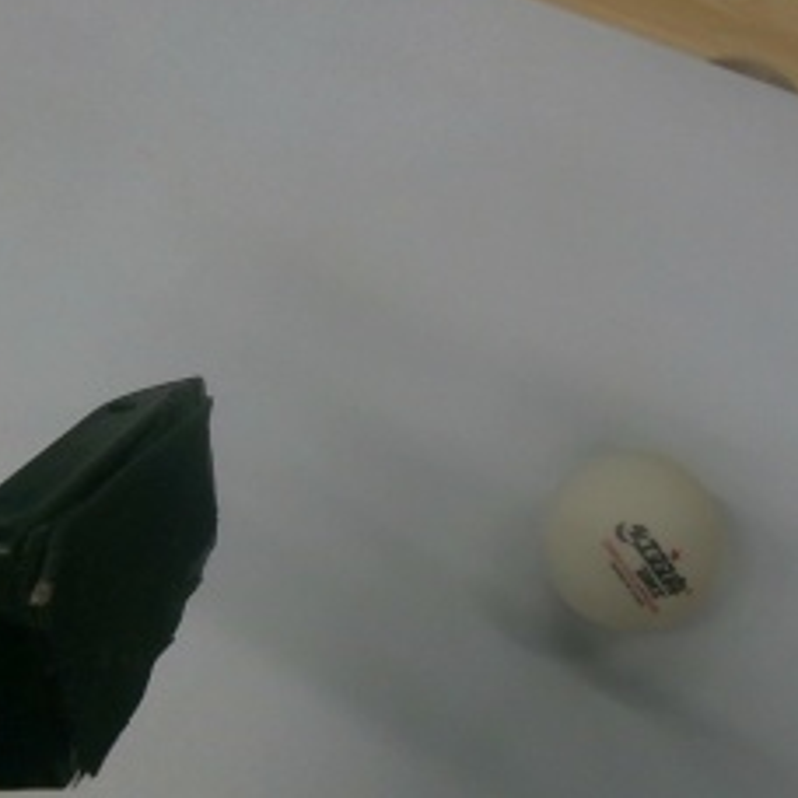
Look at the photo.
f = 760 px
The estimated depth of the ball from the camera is 15.8 centimeters.
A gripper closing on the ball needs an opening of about 3.6 centimeters.
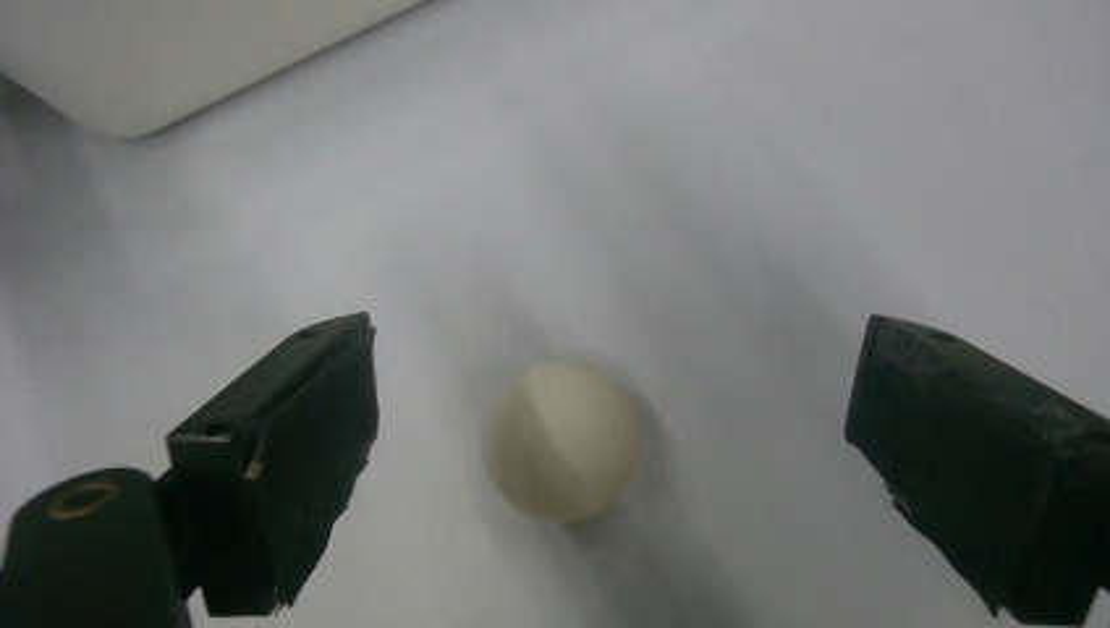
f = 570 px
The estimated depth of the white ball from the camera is 12.8 centimeters.
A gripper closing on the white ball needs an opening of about 3.4 centimeters.
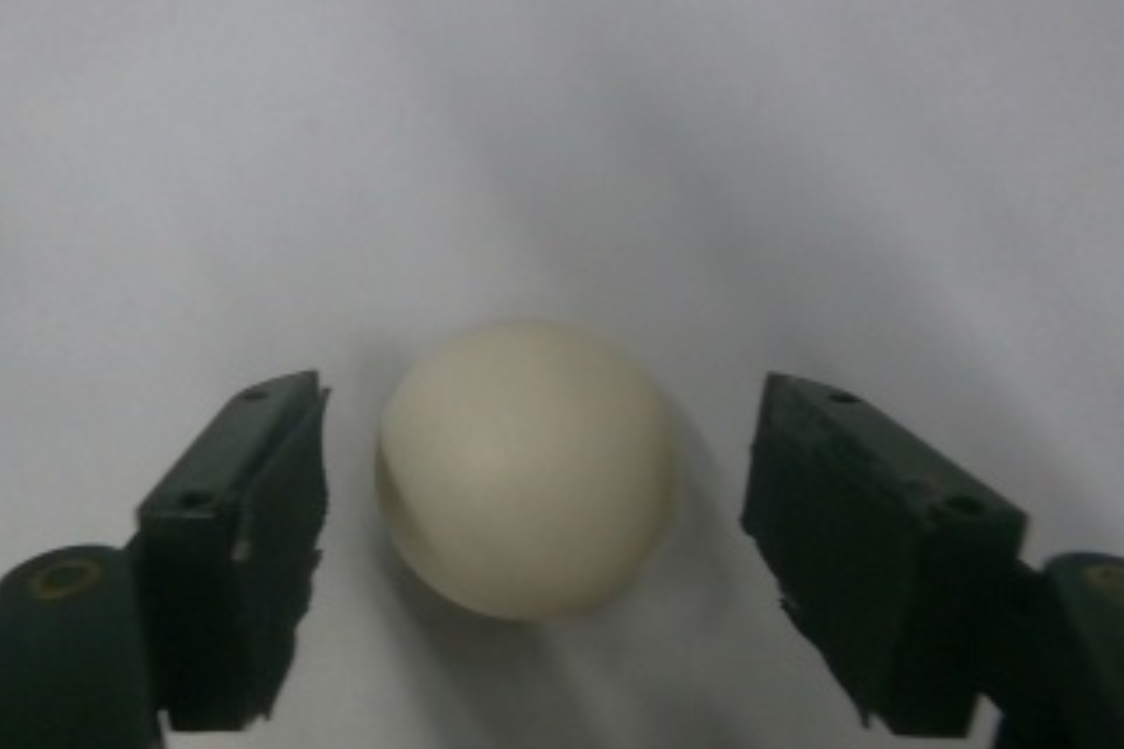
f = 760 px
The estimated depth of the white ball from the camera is 8.8 centimeters.
